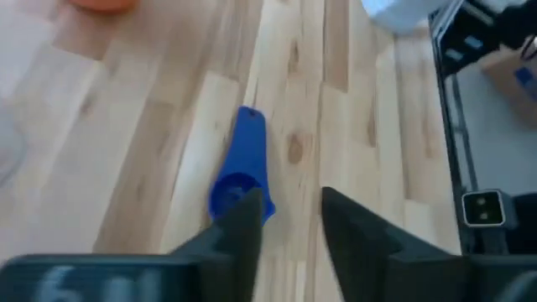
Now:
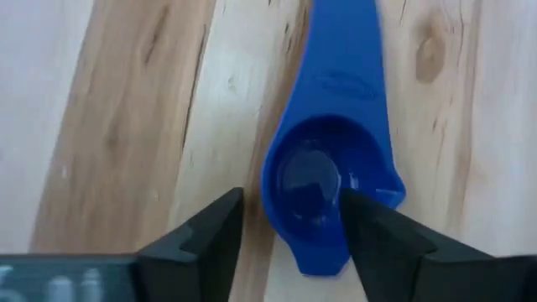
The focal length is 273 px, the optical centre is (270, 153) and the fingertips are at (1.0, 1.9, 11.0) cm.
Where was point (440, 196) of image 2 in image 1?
[303, 217]
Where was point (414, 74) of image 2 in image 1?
[287, 159]
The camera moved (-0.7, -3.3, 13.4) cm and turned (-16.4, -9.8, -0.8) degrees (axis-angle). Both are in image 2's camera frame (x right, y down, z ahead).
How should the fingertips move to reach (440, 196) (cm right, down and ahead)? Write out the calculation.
In image 1: (303, 217)
Lens distortion: small
Without the rotation = (303, 217) rotated by (16.4, 9.8, 0.8) degrees = (350, 139)
Parallax in x = 350 - 440 = -90 px
Pixels from centre = 350 - 270 = 80 px
Depth = (focal length * move right - pixels from centre * move ahead) / parallax = (273 * (-0.7) - 80 * 13.4) / (-90) = (-191.1 - 1072) / (-90) = -1263.1 / (-90) = 14.0 cm
Right of the camera = (x - centre x) * depth / focal length = (440 - 270) * 14.0 / 273 = 8.7 cm
Down from the camera = (y - centre y) * depth / focal length = (196 - 153) * 14.0 / 273 = 2.2 cm
From the fingertips = (right, down, depth) - fingertips = (8.7, 2.2, 14.0) - (1.0, 1.9, 11.0) = (7.7, 0.3, 3.0) cm
If I closed now, would that point be between the fingertips? no
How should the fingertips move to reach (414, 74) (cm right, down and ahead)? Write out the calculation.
In image 1: (287, 159)
Lens distortion: small
Without the rotation = (287, 159) rotated by (16.4, 9.8, 0.8) degrees = (337, 79)
Parallax in x = 337 - 414 = -77 px
Pixels from centre = 337 - 270 = 67 px
Depth = (focal length * move right - pixels from centre * move ahead) / parallax = (273 * (-0.7) - 67 * 13.4) / (-77) = (-191.1 - 897.8) / (-77) = -1088.9 / (-77) = 14.1 cm
Right of the camera = (x - centre x) * depth / focal length = (414 - 270) * 14.1 / 273 = 7.4 cm
Down from the camera = (y - centre y) * depth / focal length = (74 - 153) * 14.1 / 273 = -4.1 cm
From the fingertips = (right, down, depth) - fingertips = (7.4, -4.1, 14.1) - (1.0, 1.9, 11.0) = (6.4, -6.0, 3.1) cm
If I closed now, would that point be between the fingertips? no
